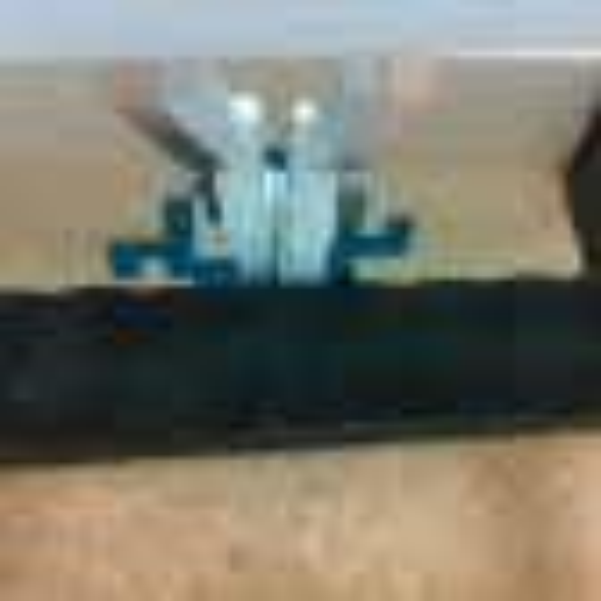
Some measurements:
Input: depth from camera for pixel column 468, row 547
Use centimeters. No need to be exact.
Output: 28 cm
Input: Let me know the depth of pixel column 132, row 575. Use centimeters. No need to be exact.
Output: 27 cm
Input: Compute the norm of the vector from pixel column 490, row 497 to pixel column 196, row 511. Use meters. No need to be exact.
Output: 0.11 m
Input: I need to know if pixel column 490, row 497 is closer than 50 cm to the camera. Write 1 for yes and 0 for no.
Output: 1
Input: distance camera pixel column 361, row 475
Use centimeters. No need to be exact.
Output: 30 cm
